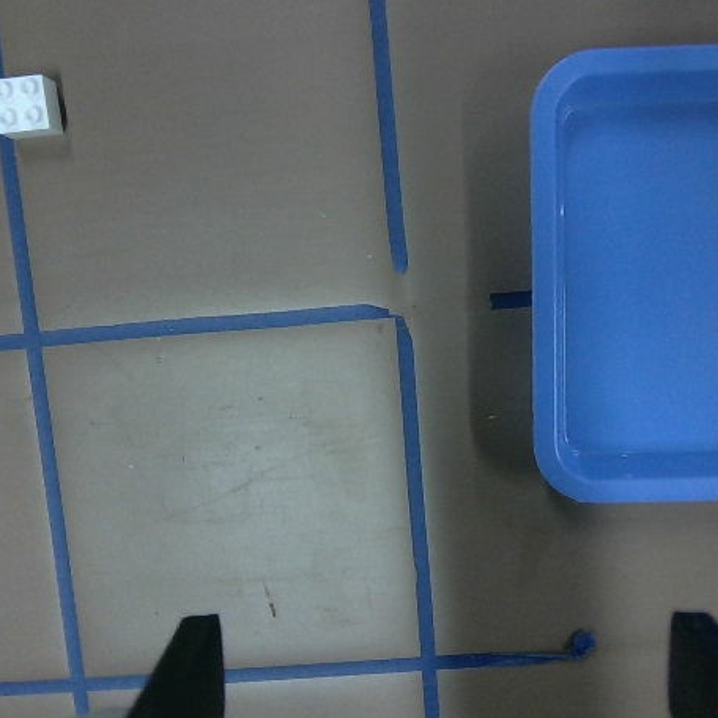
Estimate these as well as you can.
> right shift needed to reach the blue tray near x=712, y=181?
Yes.
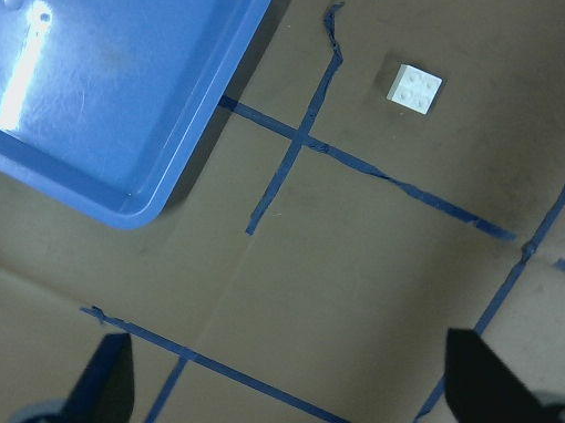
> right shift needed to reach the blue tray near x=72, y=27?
No.
